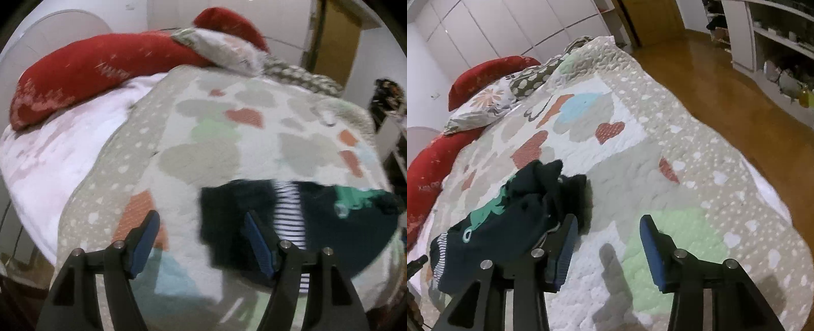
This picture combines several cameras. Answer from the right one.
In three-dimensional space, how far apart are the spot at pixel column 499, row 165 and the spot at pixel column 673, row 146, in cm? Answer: 35.7 cm
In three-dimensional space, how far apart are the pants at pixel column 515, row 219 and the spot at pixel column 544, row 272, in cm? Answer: 15.3 cm
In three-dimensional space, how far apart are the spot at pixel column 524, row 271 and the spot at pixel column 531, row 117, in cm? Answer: 45.6 cm
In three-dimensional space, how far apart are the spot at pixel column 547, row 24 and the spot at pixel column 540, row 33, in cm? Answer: 13.7 cm
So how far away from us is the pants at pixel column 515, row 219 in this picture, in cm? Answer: 18.8 cm
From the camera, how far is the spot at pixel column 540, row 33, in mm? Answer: 1489 mm
